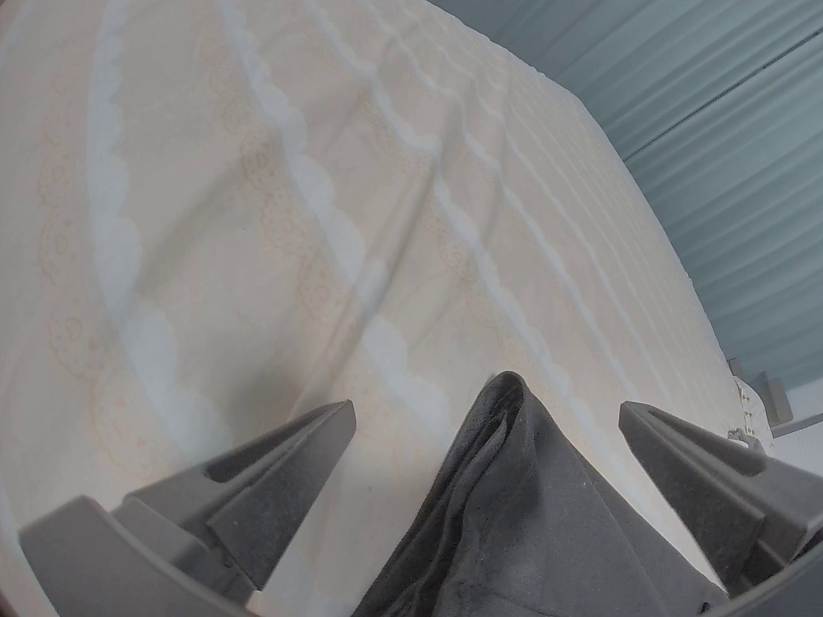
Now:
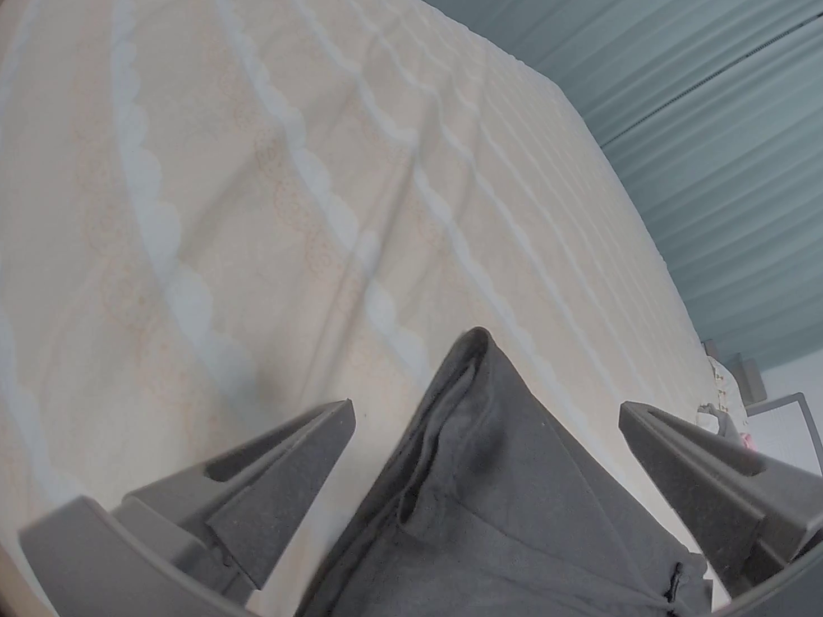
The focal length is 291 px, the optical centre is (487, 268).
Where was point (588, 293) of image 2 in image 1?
[623, 318]
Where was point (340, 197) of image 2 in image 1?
[345, 213]
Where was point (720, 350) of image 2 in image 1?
[745, 370]
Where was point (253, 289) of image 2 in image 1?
[229, 332]
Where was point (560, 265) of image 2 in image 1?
[594, 288]
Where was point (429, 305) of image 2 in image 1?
[452, 347]
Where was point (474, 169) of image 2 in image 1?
[501, 182]
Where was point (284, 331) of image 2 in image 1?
[267, 387]
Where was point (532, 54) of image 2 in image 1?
[552, 68]
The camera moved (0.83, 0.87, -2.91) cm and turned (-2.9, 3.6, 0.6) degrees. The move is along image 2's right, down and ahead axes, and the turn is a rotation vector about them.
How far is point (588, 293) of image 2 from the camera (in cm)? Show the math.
Same point in image 1: (623, 318)
Lens distortion: too large to triangulate
Estimated depth: about 33.5 cm
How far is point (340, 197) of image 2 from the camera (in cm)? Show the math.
Same point in image 1: (345, 213)
Lens distortion: too large to triangulate
Estimated depth: about 14.1 cm
